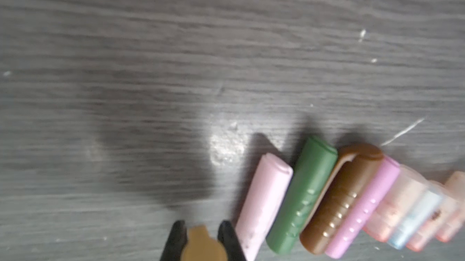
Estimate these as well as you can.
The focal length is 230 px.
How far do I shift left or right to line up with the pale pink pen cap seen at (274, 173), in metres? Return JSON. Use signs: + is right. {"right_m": 0.029}
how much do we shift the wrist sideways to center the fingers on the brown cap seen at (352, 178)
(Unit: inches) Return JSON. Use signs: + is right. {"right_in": 2.7}
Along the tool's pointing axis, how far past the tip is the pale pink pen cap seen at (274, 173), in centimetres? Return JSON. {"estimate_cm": 0.7}
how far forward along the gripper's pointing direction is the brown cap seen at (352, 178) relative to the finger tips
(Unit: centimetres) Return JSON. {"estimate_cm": 1.5}
